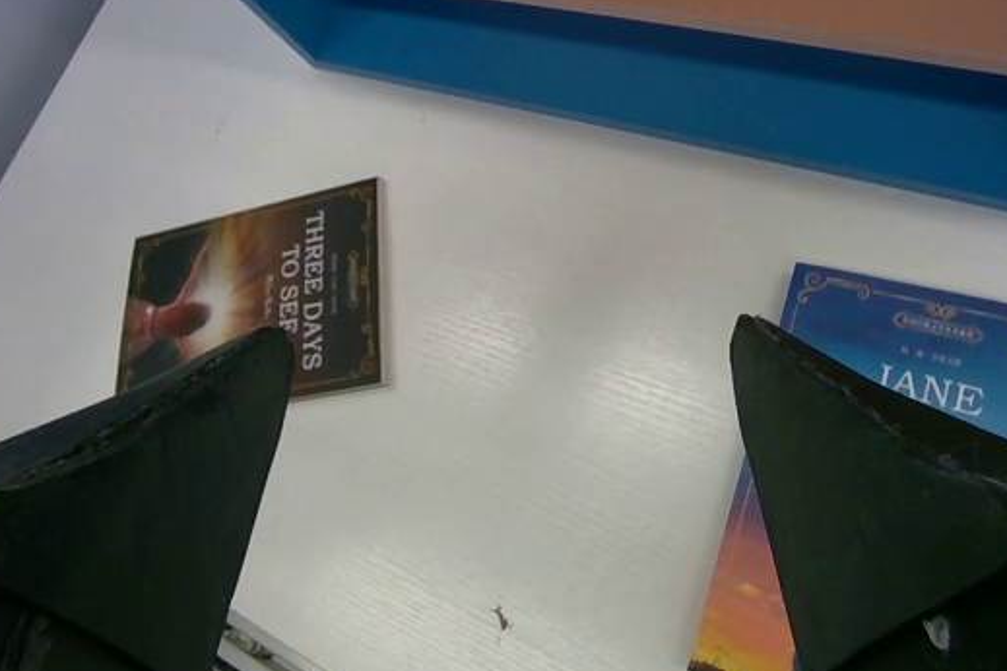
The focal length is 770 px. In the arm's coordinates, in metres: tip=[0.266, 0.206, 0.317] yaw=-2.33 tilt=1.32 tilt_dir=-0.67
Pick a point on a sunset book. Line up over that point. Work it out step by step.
Sunset book: at (292, 264)
Where the gripper would land: (706, 497)
Gap right in the image ≈ -0.260 m
Gap up in the image ≈ 0.161 m
Image right, in the arm's axes = (cos(yaw), sin(yaw)) = (cos(-2.33), sin(-2.33)) = (-0.688, -0.725)
Image up, in the arm's axes = (-sin(yaw), cos(yaw)) = (0.725, -0.688)
Move = gap right × image right + gap up × image up = -0.260 × (-0.688, -0.725) + 0.161 × (0.725, -0.688) = (0.296, 0.078) m
New position = tip + move = (0.266, 0.206) + (0.296, 0.078) = (0.562, 0.284) m
Distance to move = √(0.296² + 0.078²) = 0.306 m
Lined up before moving (within 0.02 m)? 0.306 ≥ 0.02, so no
